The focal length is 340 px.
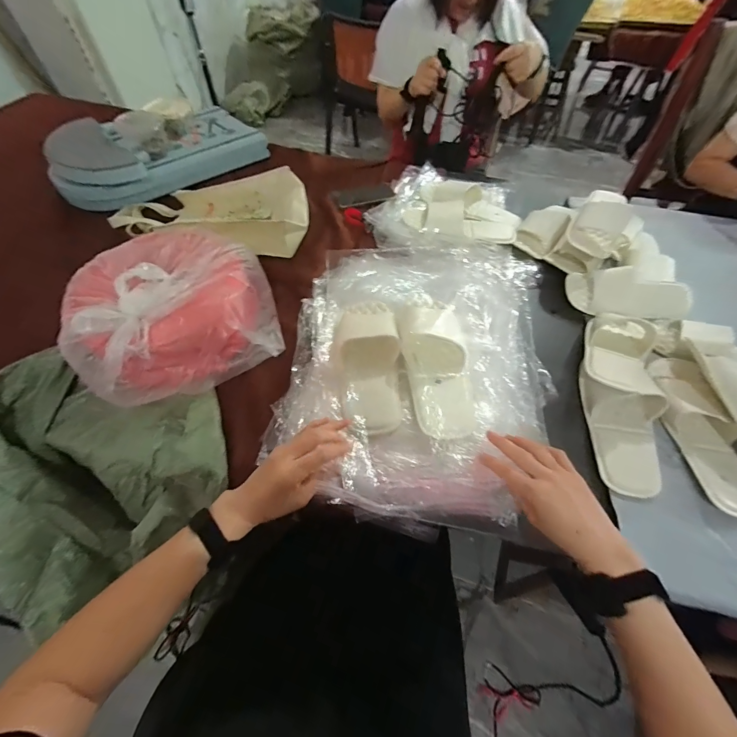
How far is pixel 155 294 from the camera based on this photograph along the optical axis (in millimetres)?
508

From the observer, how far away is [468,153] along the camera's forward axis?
1.018 m

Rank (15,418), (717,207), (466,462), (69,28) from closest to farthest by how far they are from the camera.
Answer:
1. (466,462)
2. (15,418)
3. (717,207)
4. (69,28)

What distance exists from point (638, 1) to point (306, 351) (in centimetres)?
266.8

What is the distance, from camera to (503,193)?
2.953 ft

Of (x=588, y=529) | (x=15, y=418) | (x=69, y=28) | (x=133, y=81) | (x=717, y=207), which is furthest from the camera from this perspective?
(x=133, y=81)

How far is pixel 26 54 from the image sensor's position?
1511 millimetres

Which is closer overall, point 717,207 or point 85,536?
point 85,536

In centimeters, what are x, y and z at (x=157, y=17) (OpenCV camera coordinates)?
(-99.5, -165.4, 161.4)

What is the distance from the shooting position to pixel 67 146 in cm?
85.3

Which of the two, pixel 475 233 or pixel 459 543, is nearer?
pixel 475 233

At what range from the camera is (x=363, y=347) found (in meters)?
0.534

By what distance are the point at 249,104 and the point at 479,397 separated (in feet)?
7.910

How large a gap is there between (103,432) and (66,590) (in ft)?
0.852

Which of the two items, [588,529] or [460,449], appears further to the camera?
[460,449]

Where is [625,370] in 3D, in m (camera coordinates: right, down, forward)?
(0.434, 0.004, 0.580)

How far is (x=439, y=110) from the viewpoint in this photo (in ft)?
3.357

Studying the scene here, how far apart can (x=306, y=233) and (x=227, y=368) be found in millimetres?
403

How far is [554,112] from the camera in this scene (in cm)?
215.8

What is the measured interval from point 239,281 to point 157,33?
196.3 centimetres

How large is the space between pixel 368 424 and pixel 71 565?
1.762ft

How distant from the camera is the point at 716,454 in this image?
1.755ft

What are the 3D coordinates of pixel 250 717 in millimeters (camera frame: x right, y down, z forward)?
(-161, 473, 464)
